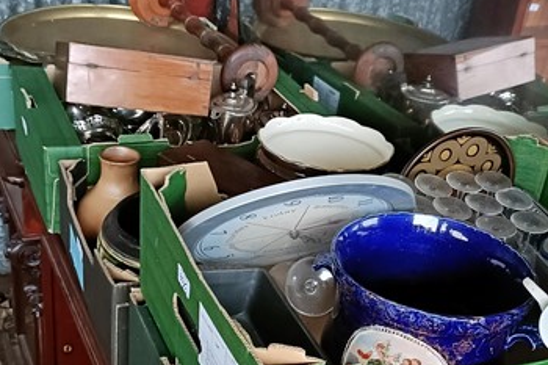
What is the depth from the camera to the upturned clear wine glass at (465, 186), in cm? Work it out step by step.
Edges: (449, 172), (464, 198)
Physical span parallel to the image plane: about 4.1 cm
Apparent span = sqrt((464 - 449)^2 + (198 - 172)^2) = 30 px
Focal length: about 790 px
Distance from the camera = focal length * physical span / apparent span = 790 * 4.1 / 30 = 108.0 cm
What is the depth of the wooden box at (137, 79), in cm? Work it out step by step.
Edges: (57, 64), (219, 83)
Physical span parallel to the image plane: about 27.8 cm
Apparent span = sqrt((219 - 57)^2 + (83 - 64)^2) = 163 px
Distance from the camera = focal length * physical span / apparent span = 790 * 27.8 / 163 = 134.7 cm
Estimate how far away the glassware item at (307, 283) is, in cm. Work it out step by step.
Edges: (311, 256), (311, 318)
Physical span parallel to the image plane: about 7.3 cm
Apparent span = 318 - 256 = 62 px
Distance from the camera = focal length * physical span / apparent span = 790 * 7.3 / 62 = 93.0 cm
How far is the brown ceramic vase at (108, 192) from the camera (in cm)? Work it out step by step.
Edges: (129, 147), (89, 240)
Physical span parallel to the image plane: about 15.3 cm
Apparent span = sqrt((129 - 89)^2 + (240 - 147)^2) = 101 px
Distance from the camera = focal length * physical span / apparent span = 790 * 15.3 / 101 = 119.7 cm
